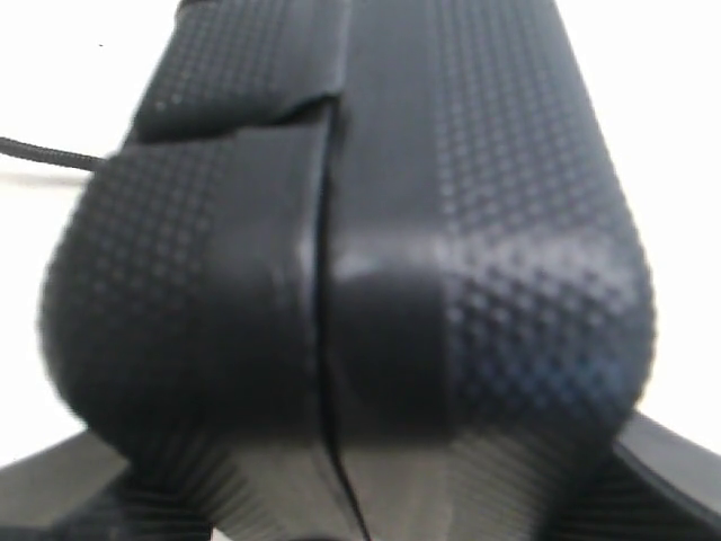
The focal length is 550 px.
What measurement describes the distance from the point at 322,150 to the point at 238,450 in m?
0.031

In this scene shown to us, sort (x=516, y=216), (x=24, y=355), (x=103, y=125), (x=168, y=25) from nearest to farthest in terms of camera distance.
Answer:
(x=516, y=216)
(x=24, y=355)
(x=103, y=125)
(x=168, y=25)

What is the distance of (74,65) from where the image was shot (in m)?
0.320

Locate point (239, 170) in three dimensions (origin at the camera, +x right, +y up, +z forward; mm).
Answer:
(-12, 8, 55)

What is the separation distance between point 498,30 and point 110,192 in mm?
44

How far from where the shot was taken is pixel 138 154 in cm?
5.7

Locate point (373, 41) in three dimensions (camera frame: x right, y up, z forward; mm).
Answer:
(2, 23, 62)

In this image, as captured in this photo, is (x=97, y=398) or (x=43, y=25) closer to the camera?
(x=97, y=398)

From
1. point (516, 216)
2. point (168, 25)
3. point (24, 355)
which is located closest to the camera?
point (516, 216)

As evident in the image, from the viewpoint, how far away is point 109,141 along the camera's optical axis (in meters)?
0.295

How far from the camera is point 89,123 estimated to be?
0.298 meters

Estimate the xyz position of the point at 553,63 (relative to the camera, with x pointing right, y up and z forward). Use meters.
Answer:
(0.021, 0.020, 0.060)

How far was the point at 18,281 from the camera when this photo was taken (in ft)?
0.773

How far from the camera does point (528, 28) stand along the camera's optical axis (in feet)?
0.203

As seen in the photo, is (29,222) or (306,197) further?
(29,222)

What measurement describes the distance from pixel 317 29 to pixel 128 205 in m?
0.028

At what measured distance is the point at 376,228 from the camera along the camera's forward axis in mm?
51

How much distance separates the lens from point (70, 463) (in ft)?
0.222

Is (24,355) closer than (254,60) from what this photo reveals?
No

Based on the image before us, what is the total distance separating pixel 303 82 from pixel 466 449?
0.041m

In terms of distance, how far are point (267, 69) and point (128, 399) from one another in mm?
37

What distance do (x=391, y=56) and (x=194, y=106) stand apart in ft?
0.072

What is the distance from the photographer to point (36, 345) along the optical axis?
0.223 meters
